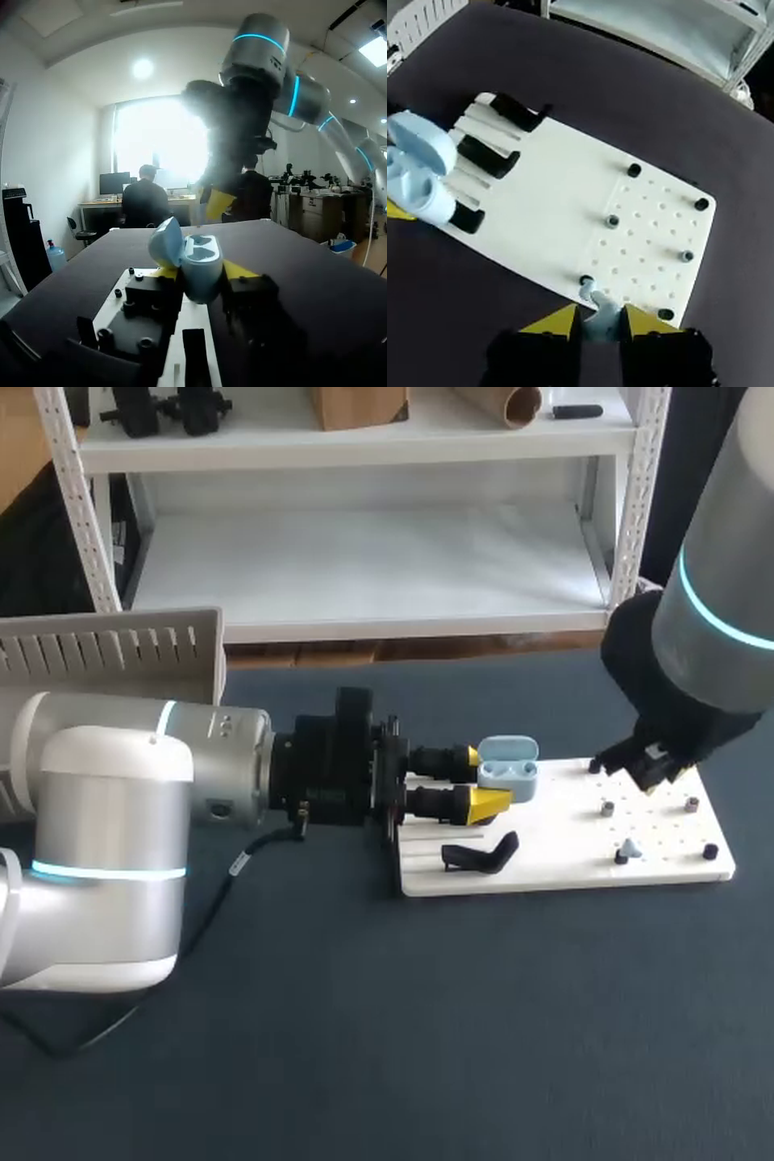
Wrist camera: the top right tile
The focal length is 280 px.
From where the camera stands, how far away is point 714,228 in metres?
0.275

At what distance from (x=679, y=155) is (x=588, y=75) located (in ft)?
0.511

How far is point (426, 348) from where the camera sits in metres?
0.201

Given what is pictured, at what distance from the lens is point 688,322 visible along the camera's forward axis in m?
0.235

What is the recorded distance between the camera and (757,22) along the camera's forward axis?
85.7cm

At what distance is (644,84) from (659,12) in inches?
59.62

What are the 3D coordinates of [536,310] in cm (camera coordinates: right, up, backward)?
(-4.1, -10.3, -22.8)

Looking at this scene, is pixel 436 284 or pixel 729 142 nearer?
pixel 436 284

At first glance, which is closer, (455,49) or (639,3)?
(455,49)

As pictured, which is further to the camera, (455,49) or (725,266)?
(455,49)

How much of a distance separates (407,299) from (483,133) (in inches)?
7.38

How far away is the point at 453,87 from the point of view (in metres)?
0.308

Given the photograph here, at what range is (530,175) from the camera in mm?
267

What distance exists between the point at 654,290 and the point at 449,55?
401 millimetres

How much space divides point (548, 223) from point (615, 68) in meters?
0.231

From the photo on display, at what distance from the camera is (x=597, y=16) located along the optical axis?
131.3 centimetres

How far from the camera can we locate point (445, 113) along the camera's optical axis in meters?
0.293

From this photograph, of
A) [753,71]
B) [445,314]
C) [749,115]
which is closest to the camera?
[445,314]

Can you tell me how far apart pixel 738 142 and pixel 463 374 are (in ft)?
1.382

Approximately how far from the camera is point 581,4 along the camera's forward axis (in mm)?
1347

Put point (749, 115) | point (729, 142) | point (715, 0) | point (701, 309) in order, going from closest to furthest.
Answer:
1. point (701, 309)
2. point (729, 142)
3. point (749, 115)
4. point (715, 0)

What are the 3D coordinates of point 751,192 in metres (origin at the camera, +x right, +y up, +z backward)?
(0.213, 0.004, -0.299)

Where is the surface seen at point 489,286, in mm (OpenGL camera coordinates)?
(-84, -82, -232)
